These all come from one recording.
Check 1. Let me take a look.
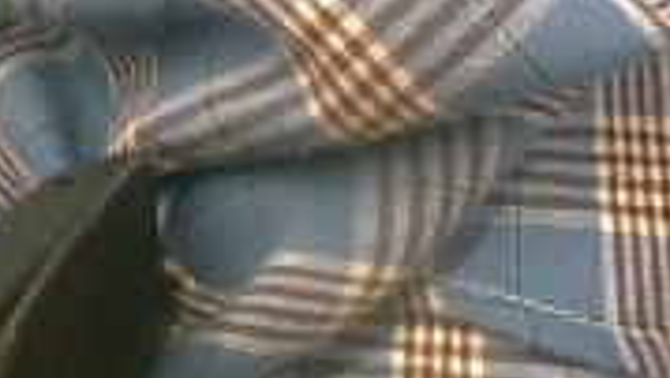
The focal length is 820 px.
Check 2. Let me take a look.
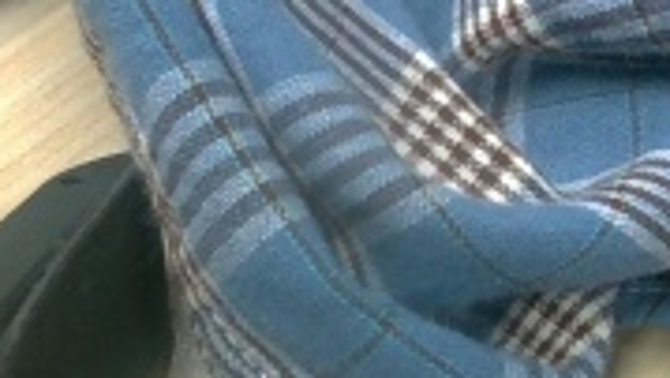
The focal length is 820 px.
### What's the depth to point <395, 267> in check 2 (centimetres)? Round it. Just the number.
10

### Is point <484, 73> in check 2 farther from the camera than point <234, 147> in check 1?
yes

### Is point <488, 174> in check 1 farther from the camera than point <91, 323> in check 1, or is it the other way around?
point <488, 174> in check 1

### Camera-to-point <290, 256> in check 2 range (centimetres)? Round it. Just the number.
9

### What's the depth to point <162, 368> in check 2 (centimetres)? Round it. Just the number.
10

